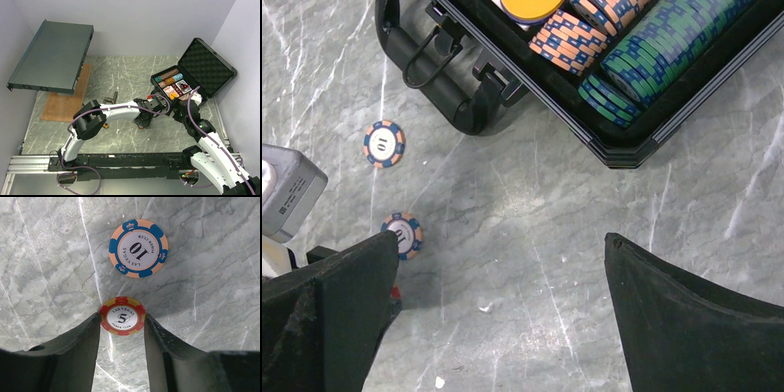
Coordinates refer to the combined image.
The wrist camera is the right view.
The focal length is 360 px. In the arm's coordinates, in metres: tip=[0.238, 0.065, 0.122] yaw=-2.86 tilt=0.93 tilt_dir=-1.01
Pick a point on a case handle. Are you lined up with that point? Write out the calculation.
Case handle: pixel (439, 73)
Going straight down, the gripper lands at: (561, 220)
Error right in the image: about -0.085 m
Error up in the image: about 0.108 m
Image right, in the arm's axes = (cos(yaw), sin(yaw)) = (cos(-2.86), sin(-2.86)) = (-0.961, -0.278)
Image up, in the arm's axes = (-sin(yaw), cos(yaw)) = (0.278, -0.961)
Move = error right * image right + error up * image up = -0.085 * (-0.961, -0.278) + 0.108 * (0.278, -0.961) = (0.112, -0.080) m
Target = tip + move = (0.238, 0.065) + (0.112, -0.080) = (0.350, -0.015) m
Length of the move = sqrt(0.112^2 + (-0.080)^2) = 0.138 m
Lined up (within 0.02 m)? 0.138 >= 0.02, so no
